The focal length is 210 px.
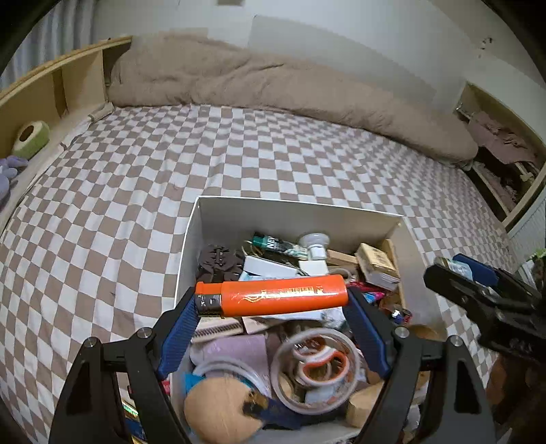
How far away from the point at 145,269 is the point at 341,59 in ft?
3.885

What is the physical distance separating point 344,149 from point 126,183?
0.625m

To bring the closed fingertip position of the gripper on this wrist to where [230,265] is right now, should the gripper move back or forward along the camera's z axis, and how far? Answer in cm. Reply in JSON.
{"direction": "forward", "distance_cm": 10.4}

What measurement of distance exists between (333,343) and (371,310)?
0.126 metres

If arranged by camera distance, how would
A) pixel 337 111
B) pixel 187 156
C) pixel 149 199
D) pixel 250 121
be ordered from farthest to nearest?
pixel 337 111, pixel 250 121, pixel 187 156, pixel 149 199

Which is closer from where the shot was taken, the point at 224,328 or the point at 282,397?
the point at 282,397

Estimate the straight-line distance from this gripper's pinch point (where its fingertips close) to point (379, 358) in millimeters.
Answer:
81

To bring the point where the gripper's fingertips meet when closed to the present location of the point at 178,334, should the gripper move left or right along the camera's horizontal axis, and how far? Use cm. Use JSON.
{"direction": "left", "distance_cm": 4.0}

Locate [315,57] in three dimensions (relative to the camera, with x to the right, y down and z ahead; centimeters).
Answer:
(22.1, -87.0, 74.8)

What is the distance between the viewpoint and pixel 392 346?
0.210ft

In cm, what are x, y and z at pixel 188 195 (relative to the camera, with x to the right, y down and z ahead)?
(-16.0, -7.6, 38.5)

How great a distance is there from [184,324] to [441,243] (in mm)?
634

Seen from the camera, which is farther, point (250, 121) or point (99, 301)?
point (250, 121)

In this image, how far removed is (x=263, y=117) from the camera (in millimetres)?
649

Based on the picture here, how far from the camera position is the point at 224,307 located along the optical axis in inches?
3.90

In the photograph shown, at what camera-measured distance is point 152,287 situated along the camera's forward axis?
265mm

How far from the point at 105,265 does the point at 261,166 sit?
384 millimetres

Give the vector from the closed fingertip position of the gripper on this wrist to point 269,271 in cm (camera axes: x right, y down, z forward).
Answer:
(-0.1, 1.0, 11.8)

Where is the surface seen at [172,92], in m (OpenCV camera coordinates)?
(-0.352, -0.508, 0.568)

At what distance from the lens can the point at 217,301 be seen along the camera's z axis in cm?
10.0

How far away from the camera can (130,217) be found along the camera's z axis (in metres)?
0.320

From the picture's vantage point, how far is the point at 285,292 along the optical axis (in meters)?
0.104

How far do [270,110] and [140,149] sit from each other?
491 mm

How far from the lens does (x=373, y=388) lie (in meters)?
0.149

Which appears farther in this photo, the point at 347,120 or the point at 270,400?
the point at 347,120

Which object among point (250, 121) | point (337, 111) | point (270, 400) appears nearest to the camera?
point (270, 400)

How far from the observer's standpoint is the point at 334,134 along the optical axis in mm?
673
